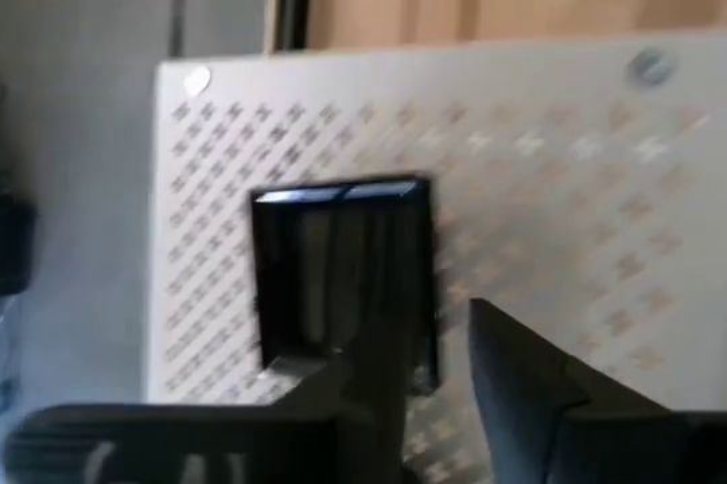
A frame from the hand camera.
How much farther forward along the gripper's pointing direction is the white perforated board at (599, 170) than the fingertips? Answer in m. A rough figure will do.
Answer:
About 0.02 meters.
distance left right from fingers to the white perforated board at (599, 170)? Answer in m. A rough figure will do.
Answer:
0.04 meters right.
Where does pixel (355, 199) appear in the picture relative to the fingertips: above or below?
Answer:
Above.
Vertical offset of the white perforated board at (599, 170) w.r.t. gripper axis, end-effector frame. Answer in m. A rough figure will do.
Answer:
0.03 meters up.
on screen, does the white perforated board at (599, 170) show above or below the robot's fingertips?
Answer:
Above.
